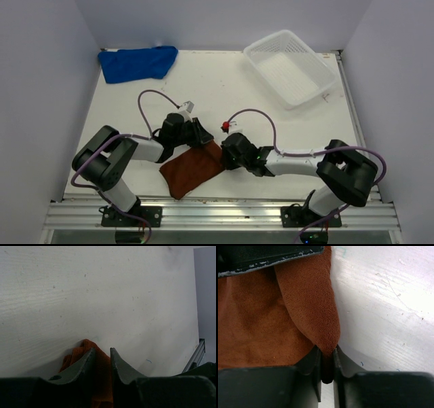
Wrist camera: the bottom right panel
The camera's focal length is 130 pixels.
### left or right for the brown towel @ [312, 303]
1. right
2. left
2

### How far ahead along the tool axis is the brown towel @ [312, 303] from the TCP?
0.014 meters

